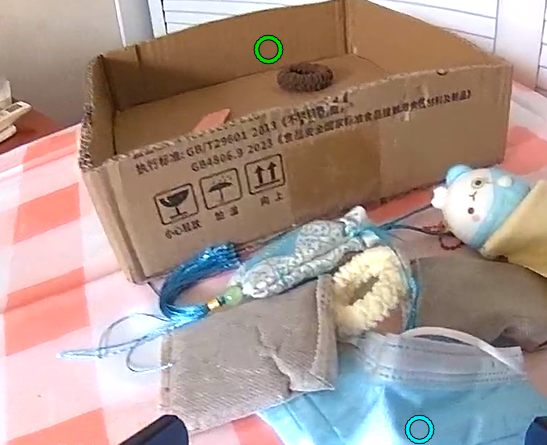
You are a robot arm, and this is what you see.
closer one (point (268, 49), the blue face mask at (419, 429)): the blue face mask at (419, 429)
